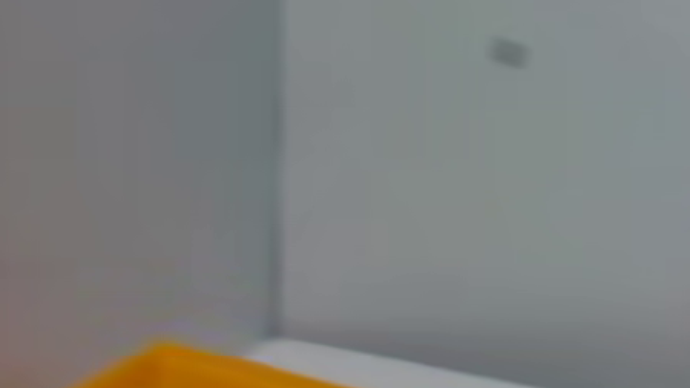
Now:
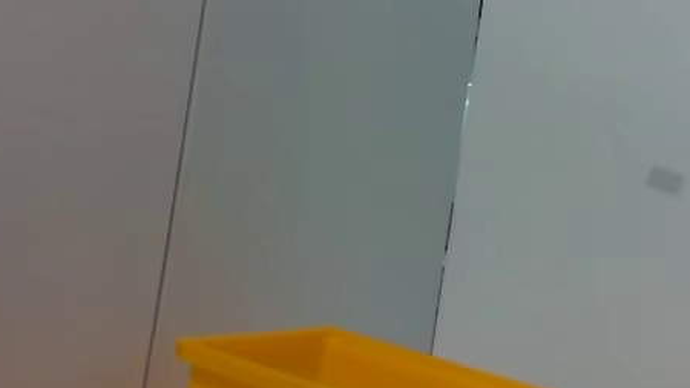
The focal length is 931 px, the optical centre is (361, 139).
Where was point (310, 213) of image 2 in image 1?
[49, 134]
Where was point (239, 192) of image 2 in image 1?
out of view
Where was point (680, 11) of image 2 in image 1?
out of view
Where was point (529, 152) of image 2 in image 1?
out of view
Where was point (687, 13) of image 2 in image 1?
out of view
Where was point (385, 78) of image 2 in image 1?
out of view
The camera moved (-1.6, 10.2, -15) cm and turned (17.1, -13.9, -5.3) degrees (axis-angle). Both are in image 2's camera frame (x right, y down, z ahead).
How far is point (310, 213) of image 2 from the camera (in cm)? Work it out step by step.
Match in image 1: (49, 134)
Lens distortion: small
With the camera's turn undone = (49, 134) rotated by (-17.1, 13.9, 5.3) degrees = (268, 395)
Disparity in y = 395 - 213 = 182 px
Pixels from centre = 395 - 139 = 256 px
Depth = (focal length * move down - pixels from centre * move ahead) / disparity = (931 * 10.2 - 256 * (-15)) / 182 = (9496.2 - (-3840)) / 182 = 13336.2 / 182 = 73.3 cm
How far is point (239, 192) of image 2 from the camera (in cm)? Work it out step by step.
Match in image 1: out of view, so can't triangulate
Depth ~ 65.3 cm
